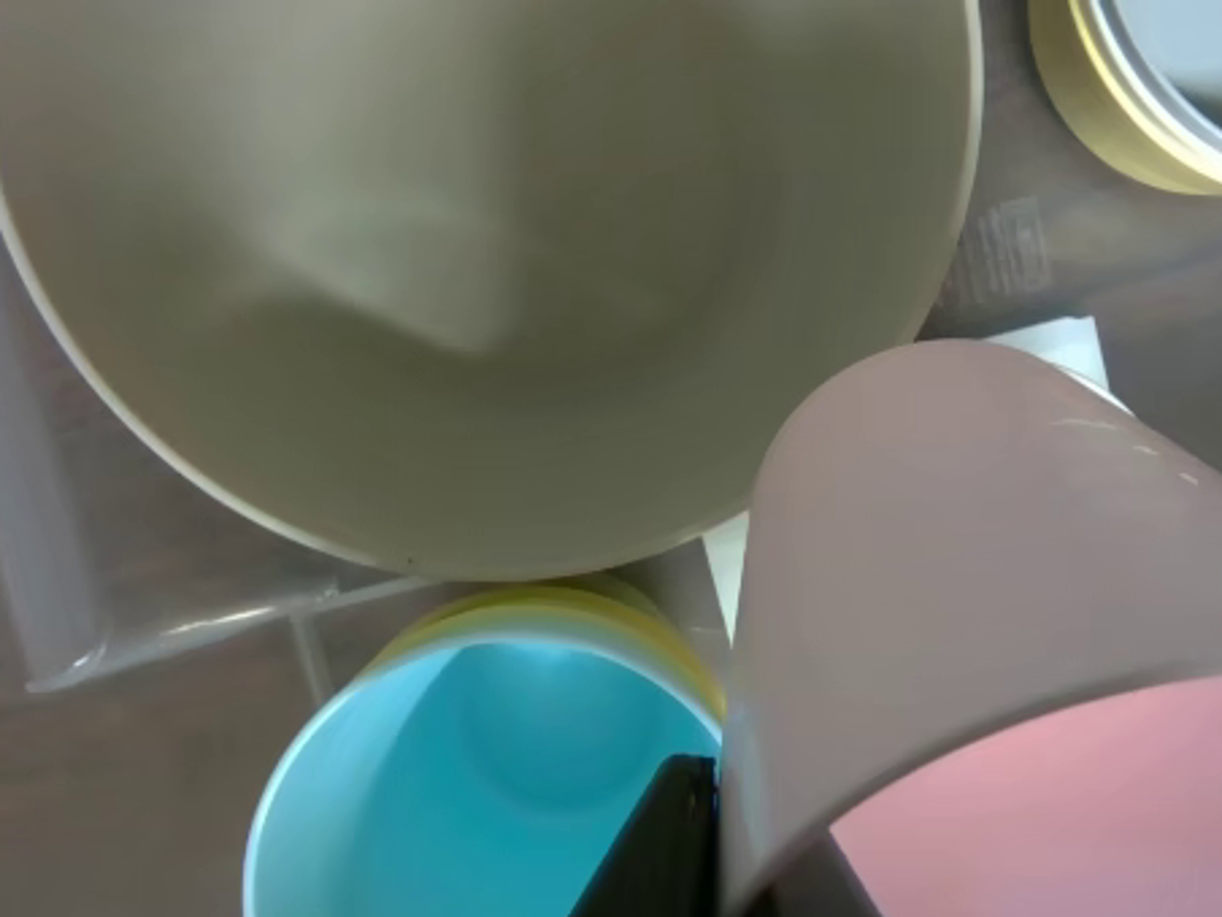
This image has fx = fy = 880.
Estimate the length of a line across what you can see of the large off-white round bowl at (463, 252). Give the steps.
Physical size ~ 15.4 cm
Opposite edges: (28, 289), (936, 289)
Apparent size = 936 - 28 = 908 px
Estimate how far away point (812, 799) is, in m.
0.066
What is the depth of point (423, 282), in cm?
22.0
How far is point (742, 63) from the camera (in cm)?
20.6
